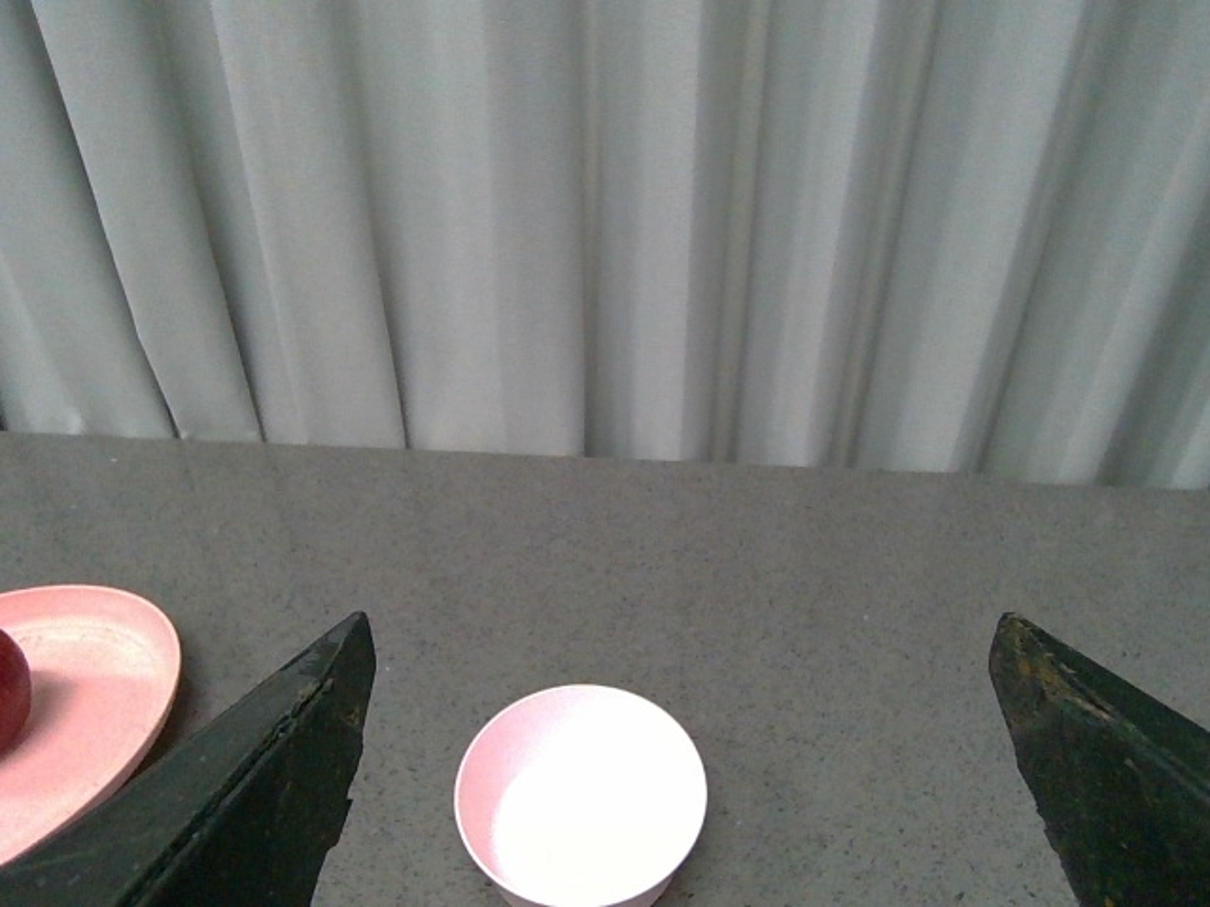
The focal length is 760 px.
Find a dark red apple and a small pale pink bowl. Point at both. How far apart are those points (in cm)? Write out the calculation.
Dark red apple: at (14, 669), depth ≈ 42.5 cm
Small pale pink bowl: at (581, 783), depth ≈ 41.4 cm
Gap in the image plane ≈ 32.9 cm
Depth gap = 42.5 − 41.4 = 1.1 cm
Distance = √(gap in the image plane² + depth gap²) = √(32.9² + 1.1²) = 32.9 cm
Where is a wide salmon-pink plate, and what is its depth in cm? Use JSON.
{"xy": [103, 650], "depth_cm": 49.3}
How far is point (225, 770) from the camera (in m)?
0.070
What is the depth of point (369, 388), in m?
0.702
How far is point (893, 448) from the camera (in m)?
0.743
